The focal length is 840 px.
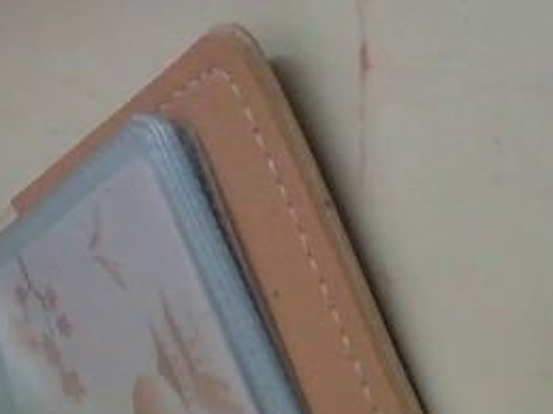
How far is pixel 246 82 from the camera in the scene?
92 mm

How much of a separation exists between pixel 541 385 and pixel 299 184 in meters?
0.032

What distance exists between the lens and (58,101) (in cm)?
13.1

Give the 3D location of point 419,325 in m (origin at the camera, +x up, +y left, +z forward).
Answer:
(-0.013, -0.015, 0.088)

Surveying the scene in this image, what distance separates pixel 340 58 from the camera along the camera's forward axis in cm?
9.0

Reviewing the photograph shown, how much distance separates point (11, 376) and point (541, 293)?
0.096 meters

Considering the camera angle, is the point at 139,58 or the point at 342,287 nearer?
the point at 342,287

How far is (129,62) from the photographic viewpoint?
4.60 inches

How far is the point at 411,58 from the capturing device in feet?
0.275

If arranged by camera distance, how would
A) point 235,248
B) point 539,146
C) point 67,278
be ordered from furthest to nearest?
point 67,278 > point 235,248 > point 539,146

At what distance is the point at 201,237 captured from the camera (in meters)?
0.100

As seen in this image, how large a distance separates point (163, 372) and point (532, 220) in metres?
0.054

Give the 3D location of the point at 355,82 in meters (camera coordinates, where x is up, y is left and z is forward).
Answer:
(0.013, -0.009, 0.089)

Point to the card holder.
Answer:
(308, 282)

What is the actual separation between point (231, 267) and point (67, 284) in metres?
0.035

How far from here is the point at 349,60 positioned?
0.089 metres

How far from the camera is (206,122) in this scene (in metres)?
0.100

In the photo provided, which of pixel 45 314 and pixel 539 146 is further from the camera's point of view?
pixel 45 314
